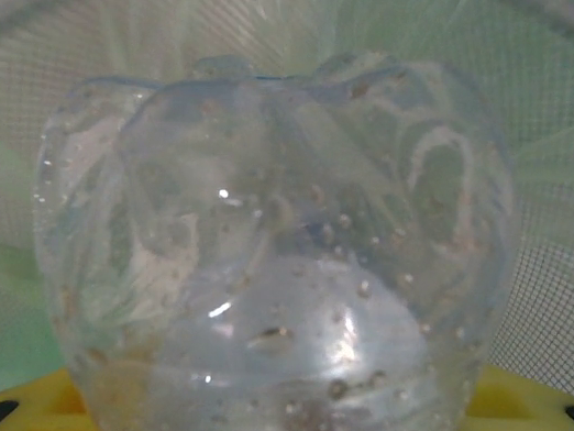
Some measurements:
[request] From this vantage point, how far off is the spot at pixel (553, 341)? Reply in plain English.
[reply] Relative to the camera, the spot at pixel (553, 341) sits at a depth of 0.165 meters.
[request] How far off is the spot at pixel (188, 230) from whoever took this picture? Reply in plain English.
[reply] In camera coordinates, the spot at pixel (188, 230) has a depth of 0.071 meters.
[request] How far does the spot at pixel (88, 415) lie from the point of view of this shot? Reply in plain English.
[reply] The camera sees the spot at pixel (88, 415) at a depth of 0.062 meters.
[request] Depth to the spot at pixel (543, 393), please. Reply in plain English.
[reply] The scene depth at the spot at pixel (543, 393) is 0.068 meters.
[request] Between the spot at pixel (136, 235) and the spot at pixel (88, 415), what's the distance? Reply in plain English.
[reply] A string stretched from the spot at pixel (136, 235) to the spot at pixel (88, 415) would measure 0.028 meters.
